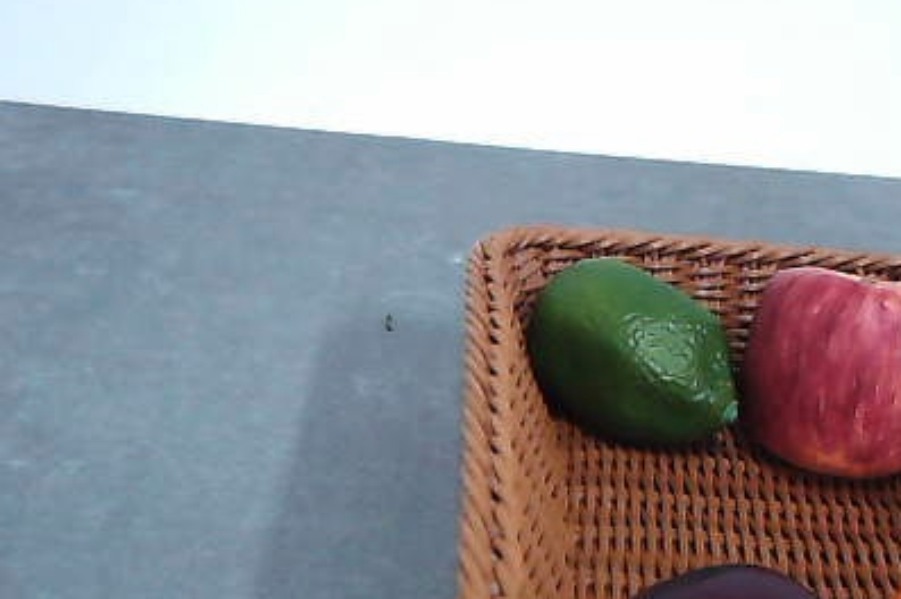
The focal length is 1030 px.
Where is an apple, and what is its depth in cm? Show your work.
Location: (849, 357)
Edge pixels: (837, 473), (863, 277)
Span in pixels = sqrt((863 - 837)^2 + (473 - 277)^2) = 198 px
Real span ≈ 6.5 cm
Depth = focal length * real span / span in pixels = 1030 * 6.5 / 198 = 33.8 cm
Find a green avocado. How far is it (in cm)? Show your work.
Location: (629, 355)
Edge pixels: (536, 304), (733, 417)
Span in pixels = sqrt((733 - 536)^2 + (417 - 304)^2) = 227 px
Real span ≈ 8.0 cm
Depth = focal length * real span / span in pixels = 1030 * 8.0 / 227 = 36.3 cm
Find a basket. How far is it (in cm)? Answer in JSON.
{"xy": [573, 520], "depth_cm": 33.4}
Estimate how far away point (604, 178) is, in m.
0.67
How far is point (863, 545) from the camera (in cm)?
33.9
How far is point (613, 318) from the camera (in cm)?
35.2
